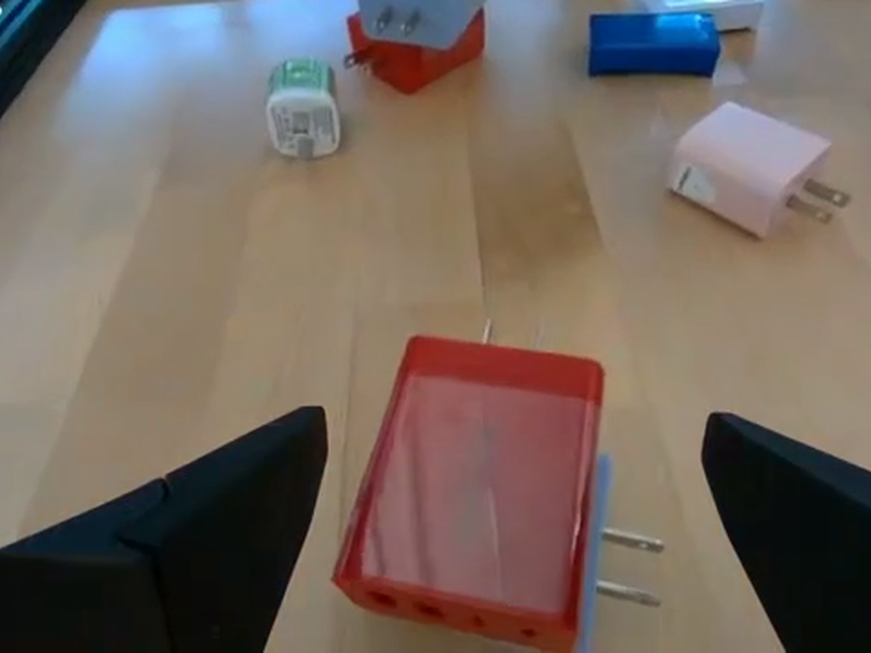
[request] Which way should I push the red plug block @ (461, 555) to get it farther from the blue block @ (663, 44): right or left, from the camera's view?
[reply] Left
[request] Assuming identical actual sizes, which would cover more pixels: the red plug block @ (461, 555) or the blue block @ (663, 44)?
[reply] The red plug block
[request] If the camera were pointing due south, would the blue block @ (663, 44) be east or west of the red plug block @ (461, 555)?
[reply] West
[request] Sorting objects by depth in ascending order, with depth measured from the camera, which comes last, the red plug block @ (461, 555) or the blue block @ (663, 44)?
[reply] The blue block
